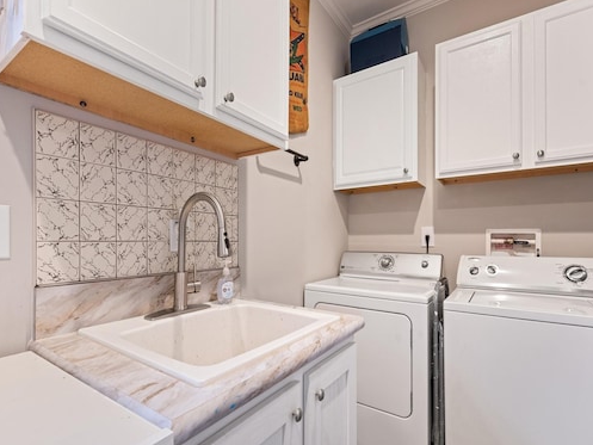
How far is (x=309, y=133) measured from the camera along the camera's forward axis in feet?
7.14

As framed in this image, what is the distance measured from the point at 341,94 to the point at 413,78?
1.60ft

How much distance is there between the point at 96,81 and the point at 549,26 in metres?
2.13

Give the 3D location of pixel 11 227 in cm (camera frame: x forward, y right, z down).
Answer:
(81, -75, 1)

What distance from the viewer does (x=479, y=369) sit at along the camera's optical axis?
56.6 inches

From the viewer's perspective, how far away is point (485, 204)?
2.15 m

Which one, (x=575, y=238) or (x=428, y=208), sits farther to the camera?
(x=428, y=208)

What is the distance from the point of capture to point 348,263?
2.39 m

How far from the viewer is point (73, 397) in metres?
0.54

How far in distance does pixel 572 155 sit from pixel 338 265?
1.46 meters

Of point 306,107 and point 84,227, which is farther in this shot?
point 306,107

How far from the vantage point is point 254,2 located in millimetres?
1190

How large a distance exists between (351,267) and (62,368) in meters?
1.93

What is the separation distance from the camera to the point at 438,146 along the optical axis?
2.04 metres

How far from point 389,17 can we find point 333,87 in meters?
0.70

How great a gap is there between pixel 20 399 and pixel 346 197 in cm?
234

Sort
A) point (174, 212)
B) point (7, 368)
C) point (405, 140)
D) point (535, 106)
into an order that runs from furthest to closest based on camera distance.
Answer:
1. point (405, 140)
2. point (535, 106)
3. point (174, 212)
4. point (7, 368)

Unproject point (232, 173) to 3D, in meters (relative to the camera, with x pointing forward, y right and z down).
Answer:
(1.51, -0.31, -0.22)

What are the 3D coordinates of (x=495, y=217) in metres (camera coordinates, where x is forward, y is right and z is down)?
(2.11, 1.26, -0.02)

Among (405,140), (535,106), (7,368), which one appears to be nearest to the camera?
(7,368)

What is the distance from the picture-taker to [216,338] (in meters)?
1.20

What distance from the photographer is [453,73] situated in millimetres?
2018

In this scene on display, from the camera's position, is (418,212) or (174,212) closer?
(174,212)
